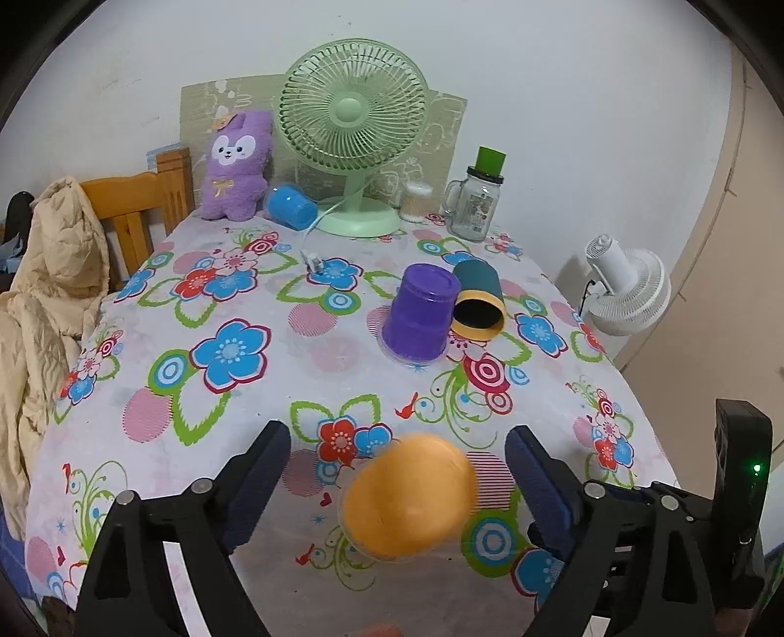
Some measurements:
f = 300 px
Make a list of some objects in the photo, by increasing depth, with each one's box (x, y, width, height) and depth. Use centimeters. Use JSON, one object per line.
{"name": "purple plastic cup", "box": [381, 264, 80, 100], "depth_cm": 26.9}
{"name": "green desk fan", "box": [275, 39, 153, 198], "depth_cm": 29.7}
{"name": "green and yellow cup", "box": [451, 259, 55, 83], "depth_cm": 36.8}
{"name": "purple plush toy", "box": [197, 110, 76, 111], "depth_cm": 42.7}
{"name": "blue plastic cup", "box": [265, 184, 53, 47], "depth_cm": 44.0}
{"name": "white lidded jar", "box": [442, 147, 64, 96], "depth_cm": 51.3}
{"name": "white lidded jar", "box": [399, 181, 34, 42], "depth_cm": 55.3}
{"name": "white fan", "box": [585, 234, 86, 102], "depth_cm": 60.2}

